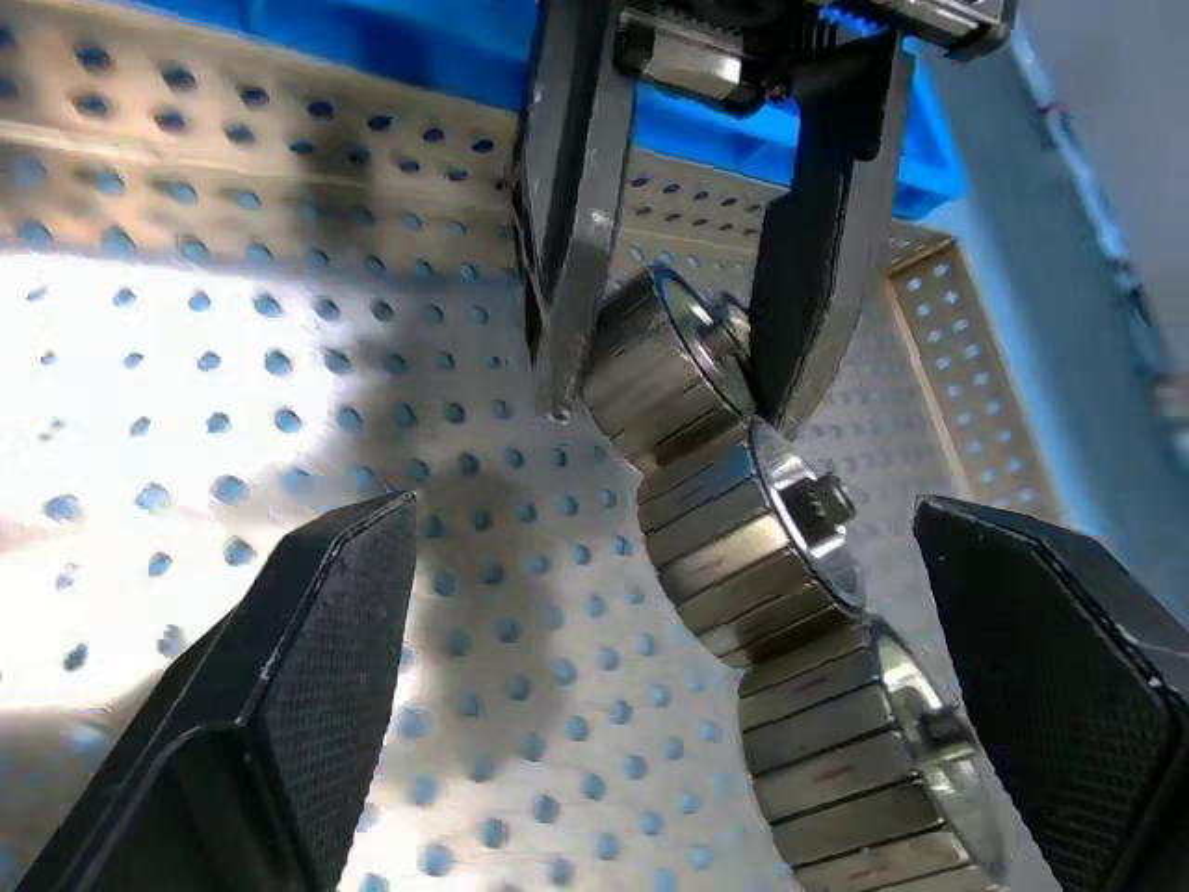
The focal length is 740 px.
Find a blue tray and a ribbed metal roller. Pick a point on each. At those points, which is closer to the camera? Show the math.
Blue tray: at (459, 47), depth ≈ 15.8 cm
Ribbed metal roller: at (666, 391), depth ≈ 12.2 cm
Comparison: 12.2 < 15.8
Closer: ribbed metal roller
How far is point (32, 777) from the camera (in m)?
0.114
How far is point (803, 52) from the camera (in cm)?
12.9
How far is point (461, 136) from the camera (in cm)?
18.2
